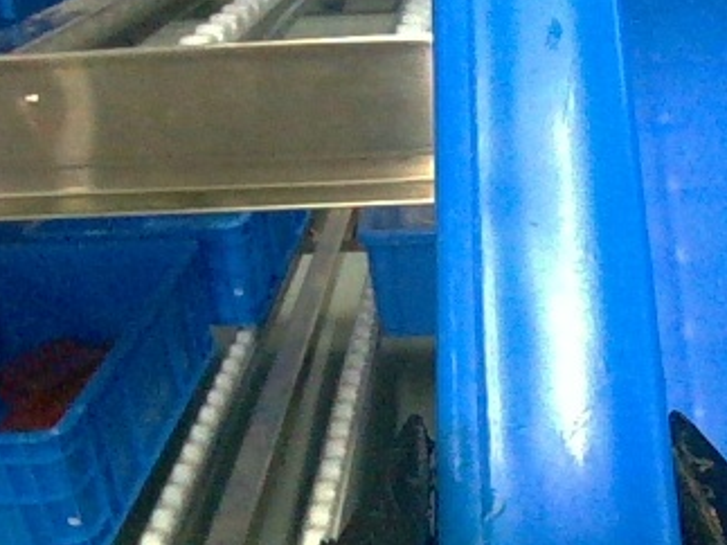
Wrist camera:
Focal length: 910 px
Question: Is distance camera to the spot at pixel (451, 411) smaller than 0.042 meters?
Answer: No

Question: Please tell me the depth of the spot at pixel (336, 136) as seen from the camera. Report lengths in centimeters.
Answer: 51.1 centimeters

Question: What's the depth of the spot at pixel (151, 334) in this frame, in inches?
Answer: 41.2 inches

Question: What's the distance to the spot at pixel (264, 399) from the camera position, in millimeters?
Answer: 1134 millimeters

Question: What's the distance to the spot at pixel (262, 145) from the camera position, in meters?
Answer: 0.522 meters

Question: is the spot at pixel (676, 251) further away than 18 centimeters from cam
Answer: Yes

